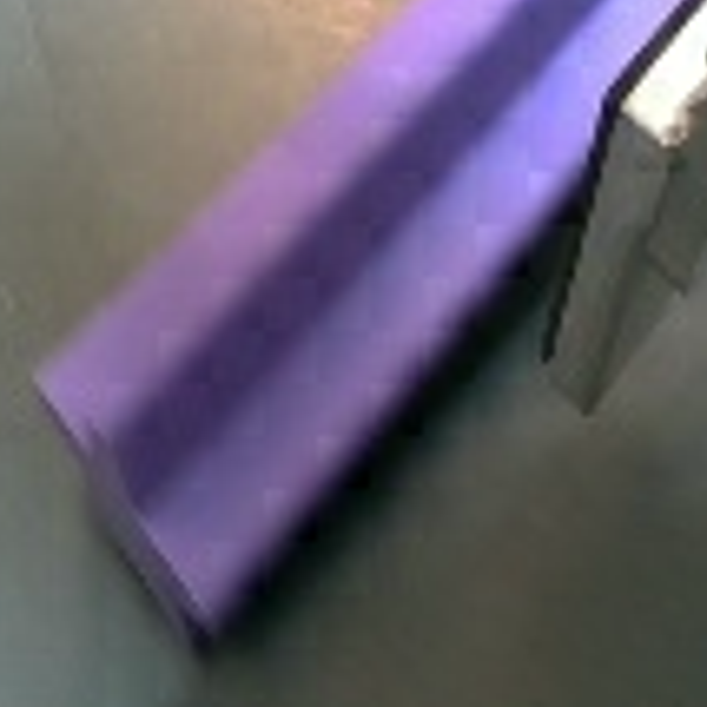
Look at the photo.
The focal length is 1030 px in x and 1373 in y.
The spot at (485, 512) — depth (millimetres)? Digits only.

185

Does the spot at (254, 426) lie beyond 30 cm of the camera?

No.

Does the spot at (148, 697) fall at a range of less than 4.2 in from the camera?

No.

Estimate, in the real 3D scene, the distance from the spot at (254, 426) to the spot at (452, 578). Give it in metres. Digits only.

0.043

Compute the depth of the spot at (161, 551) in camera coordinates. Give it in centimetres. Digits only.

15.1

